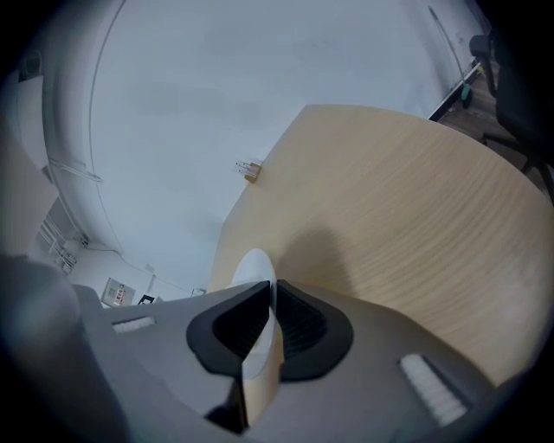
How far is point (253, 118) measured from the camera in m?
0.522

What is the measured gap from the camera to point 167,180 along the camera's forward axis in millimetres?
712

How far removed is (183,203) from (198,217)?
0.159 m

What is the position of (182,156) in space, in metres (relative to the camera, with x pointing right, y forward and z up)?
(-0.544, 0.618, 0.364)

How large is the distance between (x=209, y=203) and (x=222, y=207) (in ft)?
0.336

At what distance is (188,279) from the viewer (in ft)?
6.305

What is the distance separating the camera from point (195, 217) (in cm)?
95.2

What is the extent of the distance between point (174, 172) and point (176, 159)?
95mm

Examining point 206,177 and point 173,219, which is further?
point 173,219

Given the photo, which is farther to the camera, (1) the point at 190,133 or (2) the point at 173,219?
(2) the point at 173,219

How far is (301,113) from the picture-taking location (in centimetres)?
46.8

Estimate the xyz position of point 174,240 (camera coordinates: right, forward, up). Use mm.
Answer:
(-1074, 1165, -231)

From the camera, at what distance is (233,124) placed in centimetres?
53.6

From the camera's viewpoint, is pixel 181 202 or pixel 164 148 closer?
pixel 164 148

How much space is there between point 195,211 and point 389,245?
1092 mm

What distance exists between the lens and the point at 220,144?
604 millimetres

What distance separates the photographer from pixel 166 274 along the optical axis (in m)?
1.840

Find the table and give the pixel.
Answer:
(416, 216)
